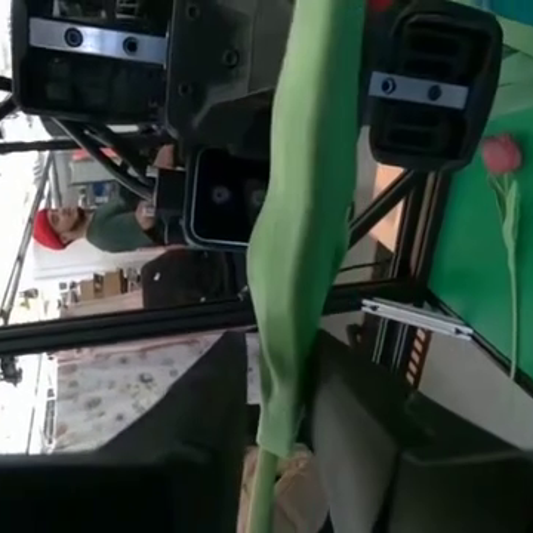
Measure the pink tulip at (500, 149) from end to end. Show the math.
Actual size ≈ 4.3 cm
Opposite edges: (497, 136), (506, 173)
Size in pixels = √((506 - 497)² + (173 - 136)²) = 38 px
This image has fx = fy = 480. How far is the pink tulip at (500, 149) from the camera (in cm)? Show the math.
Distance from the camera = focal length · actual size / size in pixels = 480 · 4.3 / 38 = 54.3 cm
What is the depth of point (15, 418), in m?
3.520
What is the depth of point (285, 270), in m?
0.093
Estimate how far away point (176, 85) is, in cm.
16.3
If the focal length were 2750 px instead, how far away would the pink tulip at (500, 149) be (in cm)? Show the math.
Distance from the camera = focal length · actual size / size in pixels = 2750 · 4.3 / 38 = 311.2 cm
